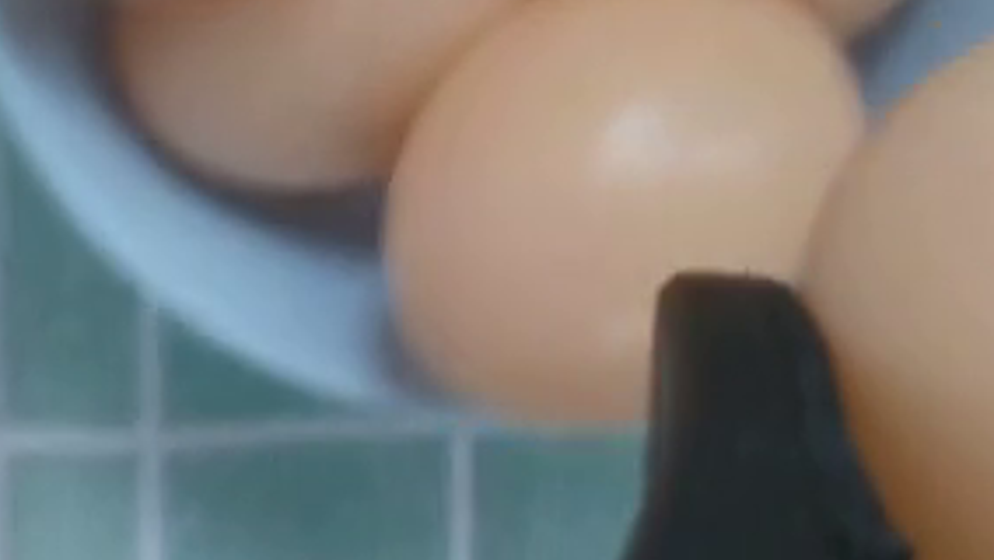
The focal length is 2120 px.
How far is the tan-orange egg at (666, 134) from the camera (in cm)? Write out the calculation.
Real size ≈ 5.4 cm
Edge pixels: (420, 354), (804, 12)
Apparent size = √((804 - 420)² + (354 - 12)²) = 514 px
Depth = focal length × real size / apparent size = 2120 × 5.4 / 514 = 22.3 cm
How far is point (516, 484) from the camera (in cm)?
28.3
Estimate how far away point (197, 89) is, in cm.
23.5
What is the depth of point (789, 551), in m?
0.084
